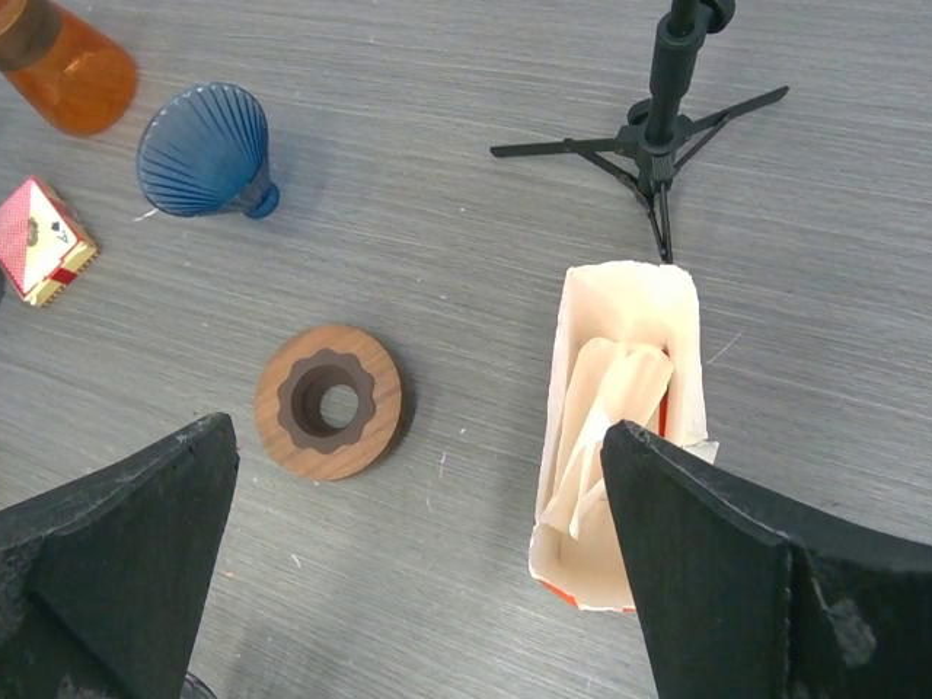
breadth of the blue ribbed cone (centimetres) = 8.3
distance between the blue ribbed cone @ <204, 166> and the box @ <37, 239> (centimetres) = 16.7
